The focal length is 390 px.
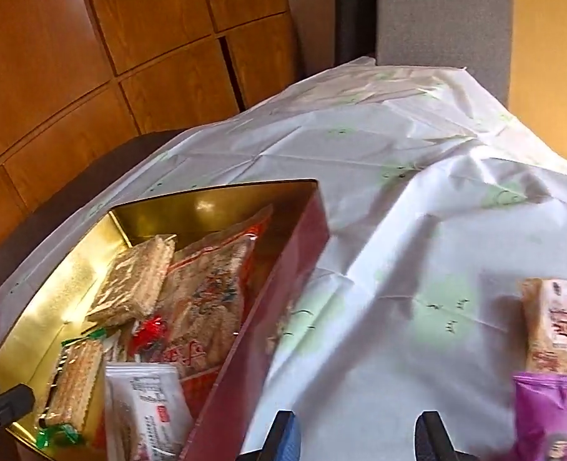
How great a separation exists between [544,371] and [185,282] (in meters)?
0.282

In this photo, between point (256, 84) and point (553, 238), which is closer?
point (553, 238)

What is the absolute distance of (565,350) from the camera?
6.81 inches

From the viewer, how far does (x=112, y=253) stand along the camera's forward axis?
44.3 centimetres

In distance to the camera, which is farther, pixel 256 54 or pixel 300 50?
pixel 300 50

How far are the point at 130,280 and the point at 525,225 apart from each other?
0.361 m

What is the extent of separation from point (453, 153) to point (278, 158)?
0.225m

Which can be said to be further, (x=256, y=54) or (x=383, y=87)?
(x=256, y=54)

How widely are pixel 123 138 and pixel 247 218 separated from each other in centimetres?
82.0

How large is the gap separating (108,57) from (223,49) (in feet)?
1.344

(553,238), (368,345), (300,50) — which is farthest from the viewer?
(300,50)

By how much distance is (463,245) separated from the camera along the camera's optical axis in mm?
284

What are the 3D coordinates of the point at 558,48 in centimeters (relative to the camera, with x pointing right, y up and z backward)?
(57.0, 45.9, -63.4)

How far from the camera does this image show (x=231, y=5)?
1.170 m

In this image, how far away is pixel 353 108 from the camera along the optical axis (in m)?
0.575

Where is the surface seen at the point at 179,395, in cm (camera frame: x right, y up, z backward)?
(-6.8, -9.7, -21.5)

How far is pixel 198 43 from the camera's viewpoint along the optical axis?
3.693ft

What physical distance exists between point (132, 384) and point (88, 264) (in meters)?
0.251

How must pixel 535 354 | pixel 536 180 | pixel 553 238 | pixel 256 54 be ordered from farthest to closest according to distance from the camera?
pixel 256 54 → pixel 536 180 → pixel 553 238 → pixel 535 354

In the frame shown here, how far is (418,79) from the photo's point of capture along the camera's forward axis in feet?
2.366

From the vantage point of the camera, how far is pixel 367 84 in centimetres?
74.1

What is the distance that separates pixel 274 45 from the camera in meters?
1.351

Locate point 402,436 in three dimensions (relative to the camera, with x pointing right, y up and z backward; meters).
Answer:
(0.063, -0.111, -0.179)
